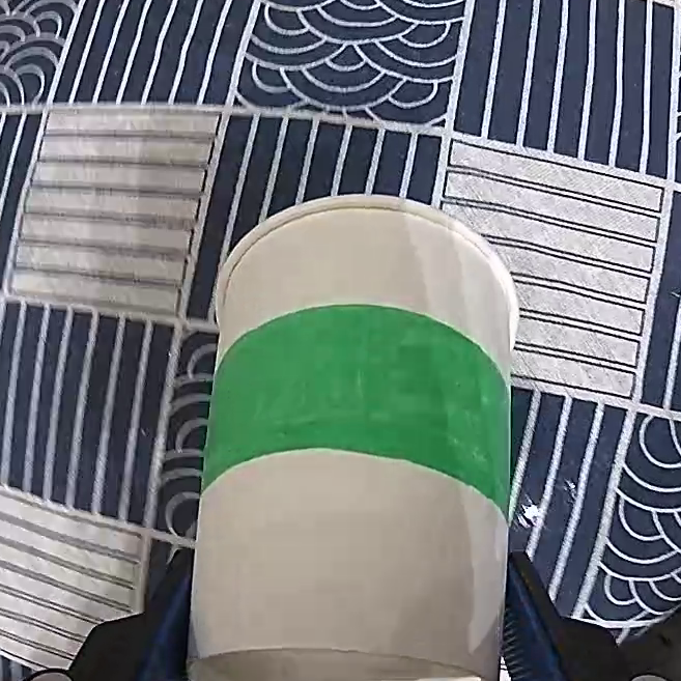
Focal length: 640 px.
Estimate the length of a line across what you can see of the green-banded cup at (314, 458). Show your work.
Actual size ≈ 5.4 cm
Edges: (204, 451), (511, 472)
Apparent size = √((511 - 204)² + (472 - 451)²) = 308 px
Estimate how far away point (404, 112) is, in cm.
19.2
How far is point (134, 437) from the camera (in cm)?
21.2
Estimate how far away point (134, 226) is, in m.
0.206
